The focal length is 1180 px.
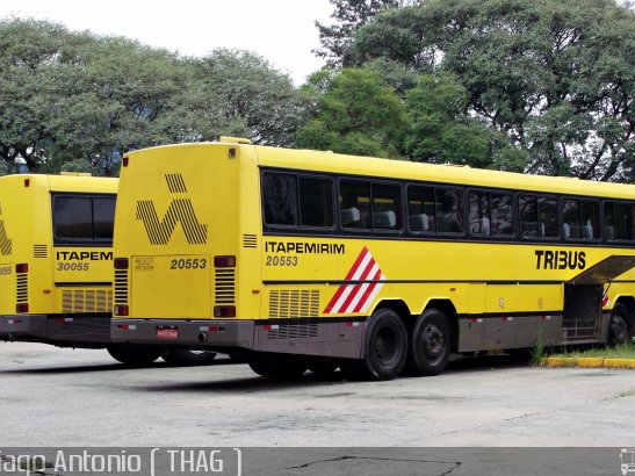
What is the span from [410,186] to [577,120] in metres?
31.5

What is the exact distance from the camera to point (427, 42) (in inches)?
2138

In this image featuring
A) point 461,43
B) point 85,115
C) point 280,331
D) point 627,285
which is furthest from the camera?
point 461,43

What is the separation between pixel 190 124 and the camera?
146ft

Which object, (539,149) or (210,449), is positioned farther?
(539,149)

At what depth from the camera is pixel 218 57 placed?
51312 millimetres

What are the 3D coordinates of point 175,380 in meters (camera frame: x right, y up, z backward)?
(-2.14, -2.15, -17.80)

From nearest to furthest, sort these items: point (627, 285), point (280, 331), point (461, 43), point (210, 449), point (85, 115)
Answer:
1. point (210, 449)
2. point (280, 331)
3. point (627, 285)
4. point (85, 115)
5. point (461, 43)

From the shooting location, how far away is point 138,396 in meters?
14.9

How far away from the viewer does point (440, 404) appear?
1334 centimetres

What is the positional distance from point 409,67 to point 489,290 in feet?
119

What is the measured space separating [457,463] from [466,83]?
142 ft

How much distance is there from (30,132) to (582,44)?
2318 centimetres

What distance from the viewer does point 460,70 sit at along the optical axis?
170 feet

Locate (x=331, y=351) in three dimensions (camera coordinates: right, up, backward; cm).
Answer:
(19, -154, -1606)

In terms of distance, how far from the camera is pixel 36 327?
19423 millimetres

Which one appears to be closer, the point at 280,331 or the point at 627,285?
the point at 280,331

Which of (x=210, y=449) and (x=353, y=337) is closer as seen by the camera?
(x=210, y=449)

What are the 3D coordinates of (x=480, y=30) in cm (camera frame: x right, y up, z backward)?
(715, 912, -5172)

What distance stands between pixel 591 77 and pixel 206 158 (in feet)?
118

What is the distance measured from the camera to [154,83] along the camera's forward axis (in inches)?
1826

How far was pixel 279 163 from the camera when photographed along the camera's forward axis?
15594 mm

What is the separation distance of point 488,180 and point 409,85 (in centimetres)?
3332
